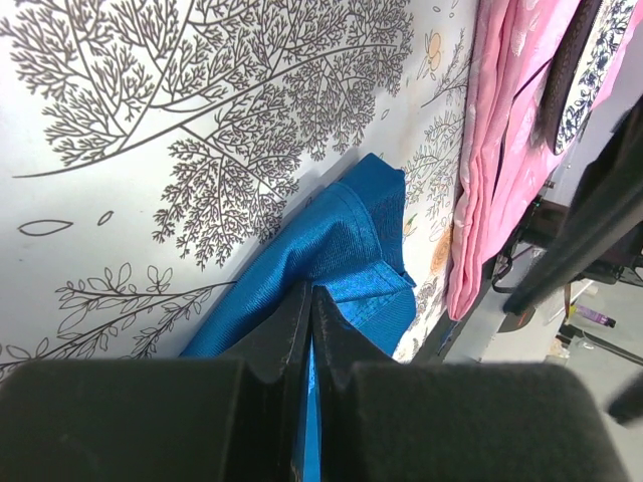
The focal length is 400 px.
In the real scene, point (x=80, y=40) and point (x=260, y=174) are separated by 56 mm, point to point.
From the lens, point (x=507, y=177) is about 341 mm away.
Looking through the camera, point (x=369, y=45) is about 132 mm away.
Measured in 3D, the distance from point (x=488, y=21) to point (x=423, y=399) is 208 mm.
